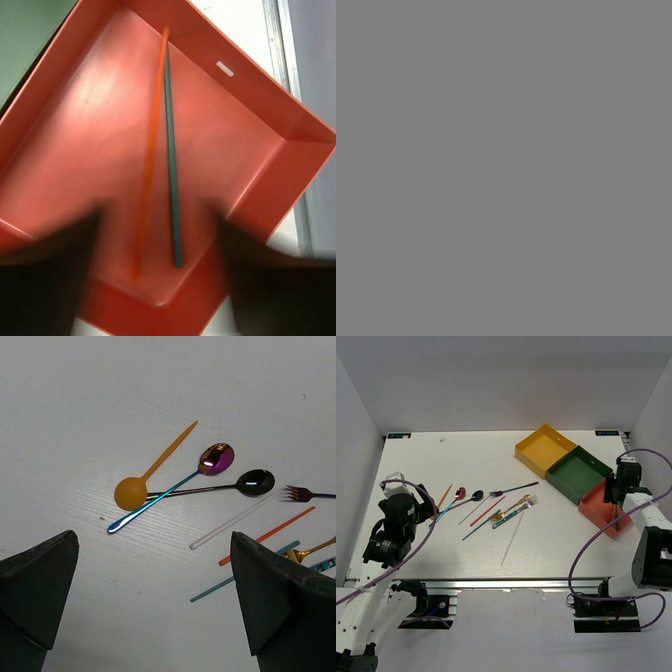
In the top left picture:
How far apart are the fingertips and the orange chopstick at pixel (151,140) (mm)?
~82 millimeters

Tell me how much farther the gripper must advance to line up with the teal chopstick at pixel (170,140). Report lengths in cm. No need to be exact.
~8 centimeters

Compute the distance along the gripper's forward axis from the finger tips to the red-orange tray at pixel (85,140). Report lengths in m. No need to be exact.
~0.07 meters

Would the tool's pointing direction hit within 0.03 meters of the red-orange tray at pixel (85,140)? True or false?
false

